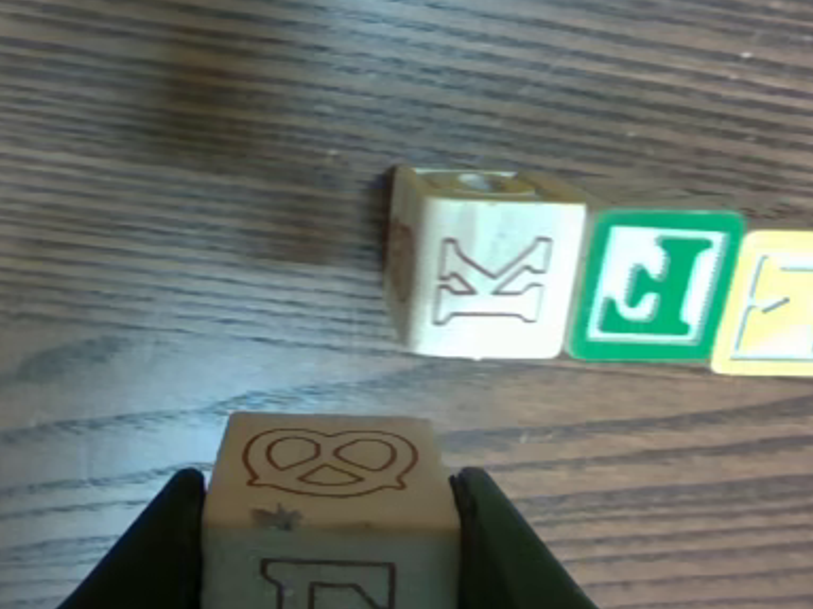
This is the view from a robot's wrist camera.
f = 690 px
Query: Quick one: depth of the green-faced block near 661,253?
[1] 124 mm
[2] 218 mm
Result: [1] 124 mm
Query: How wide is the green-faced block near 661,253 where the fingers would close on it?
[1] 42 mm
[2] 28 mm
[3] 63 mm
Result: [2] 28 mm
Query: how far the green-faced block near 661,253 from the pale block near 330,527
[1] 133 mm
[2] 82 mm
Result: [2] 82 mm
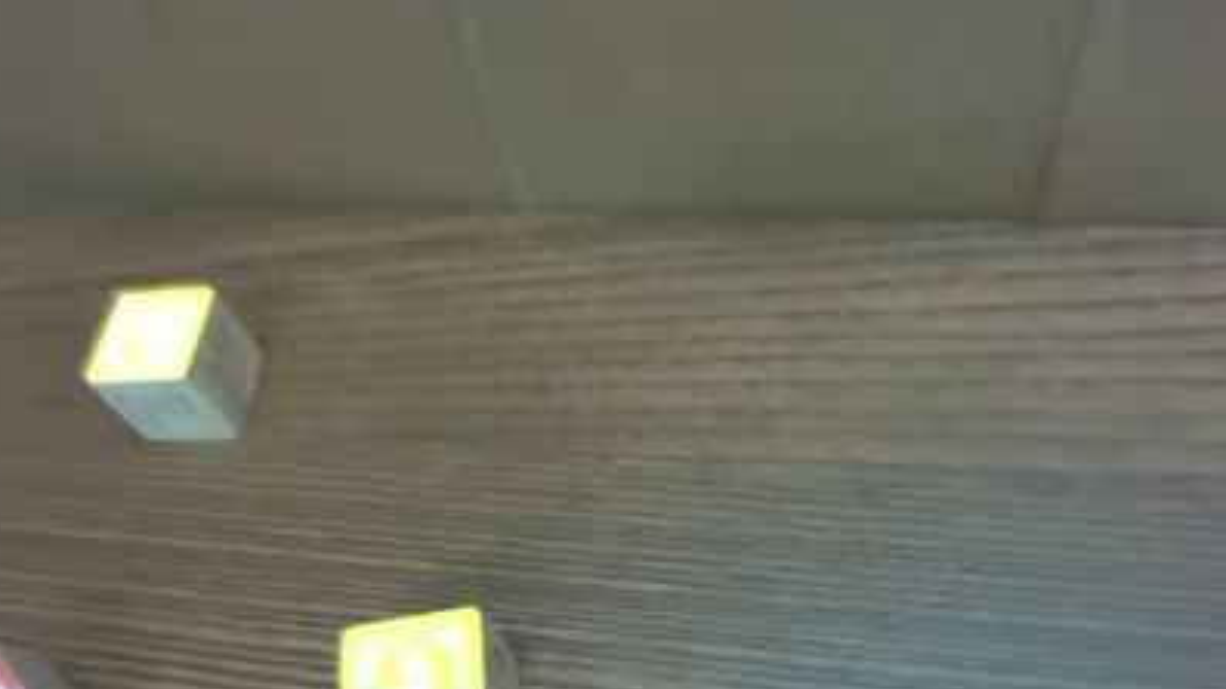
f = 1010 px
Query: Quick one: depth of the yellow-faced cube near 177,356?
[1] 384 mm
[2] 174 mm
[3] 117 mm
[4] 258 mm
Result: [4] 258 mm
Query: How wide is the yellow-faced cube near 177,356 where the fingers would close on it?
[1] 101 mm
[2] 45 mm
[3] 152 mm
[4] 68 mm
Result: [2] 45 mm
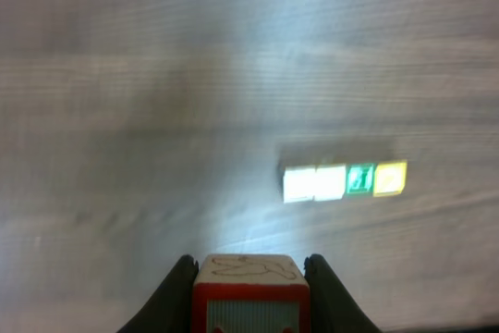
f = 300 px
Query: Quick one: depth of the yellow-faced cube?
[1] 422 mm
[2] 294 mm
Result: [2] 294 mm
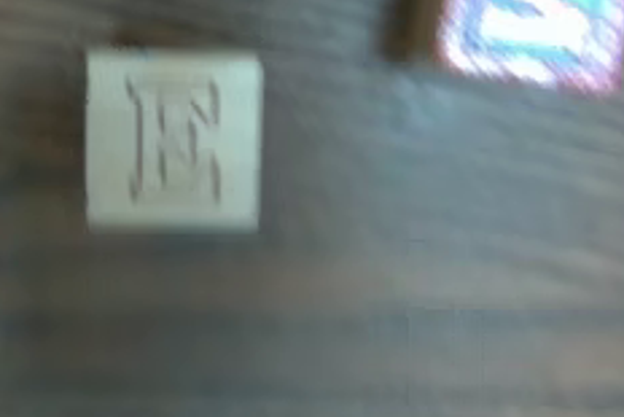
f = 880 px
Query: Quick one: depth of the pale block near 176,103?
[1] 316 mm
[2] 149 mm
Result: [2] 149 mm
